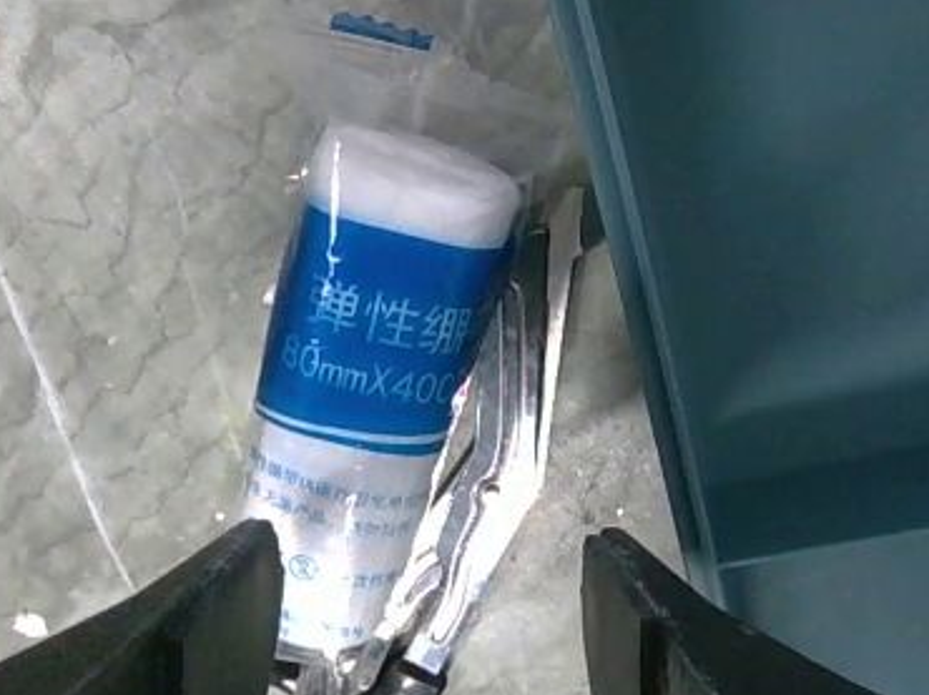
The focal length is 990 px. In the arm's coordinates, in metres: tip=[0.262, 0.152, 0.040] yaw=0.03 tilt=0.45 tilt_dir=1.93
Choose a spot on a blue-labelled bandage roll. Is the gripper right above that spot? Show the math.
Blue-labelled bandage roll: at (375, 372)
Where the gripper would land: (478, 446)
Offset right in the image ≈ -0.010 m
Offset up in the image ≈ 0.026 m
Image right, in the arm's axes = (cos(yaw), sin(yaw)) = (cos(0.03), sin(0.03)) = (1.000, 0.030)
Image up, in the arm's axes = (-sin(yaw), cos(yaw)) = (-0.030, 1.000)
Move = offset right · image right + offset up · image up = -0.010 · (1.000, 0.030) + 0.026 · (-0.030, 1.000) = (-0.011, 0.026) m
New position = tip + move = (0.262, 0.152) + (-0.011, 0.026) = (0.251, 0.178) m
Distance to move = √((-0.011)² + 0.026²) = 0.028 m
Lined up (within 0.02 m)? 0.028 ≥ 0.02, so no
